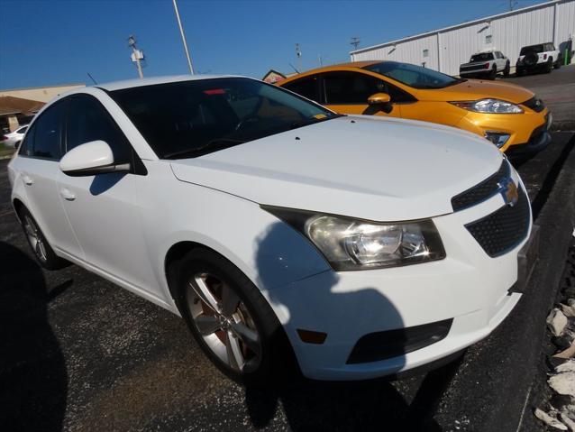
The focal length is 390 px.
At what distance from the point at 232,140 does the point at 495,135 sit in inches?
123

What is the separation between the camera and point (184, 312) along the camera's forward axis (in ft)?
6.78

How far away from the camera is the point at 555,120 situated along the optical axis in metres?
7.25

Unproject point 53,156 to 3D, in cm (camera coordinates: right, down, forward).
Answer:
(-173, -44, 291)

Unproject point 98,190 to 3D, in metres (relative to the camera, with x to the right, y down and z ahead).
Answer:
(-1.09, -0.15, 2.28)

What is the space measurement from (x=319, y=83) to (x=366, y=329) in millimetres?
4559

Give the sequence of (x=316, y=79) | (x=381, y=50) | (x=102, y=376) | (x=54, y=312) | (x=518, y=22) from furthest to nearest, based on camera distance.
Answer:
(x=381, y=50)
(x=518, y=22)
(x=316, y=79)
(x=54, y=312)
(x=102, y=376)

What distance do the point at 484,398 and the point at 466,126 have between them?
3.23 meters

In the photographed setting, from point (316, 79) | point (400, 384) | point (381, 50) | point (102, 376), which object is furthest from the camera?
point (381, 50)

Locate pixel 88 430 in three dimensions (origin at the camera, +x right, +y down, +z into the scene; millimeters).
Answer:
(-934, 1008, 1852)

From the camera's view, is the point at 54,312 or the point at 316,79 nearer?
the point at 54,312

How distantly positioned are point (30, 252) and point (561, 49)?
128 ft

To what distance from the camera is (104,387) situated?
6.91ft

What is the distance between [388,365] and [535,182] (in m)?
3.70

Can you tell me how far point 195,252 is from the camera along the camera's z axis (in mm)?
1782

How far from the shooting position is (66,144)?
279cm

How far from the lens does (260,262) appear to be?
1530 mm

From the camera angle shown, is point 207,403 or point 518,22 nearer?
point 207,403

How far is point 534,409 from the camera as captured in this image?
5.35ft

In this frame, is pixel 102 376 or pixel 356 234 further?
pixel 102 376

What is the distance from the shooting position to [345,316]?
1455 millimetres

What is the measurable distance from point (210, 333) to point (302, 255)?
0.84 meters

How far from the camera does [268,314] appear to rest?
62.3 inches
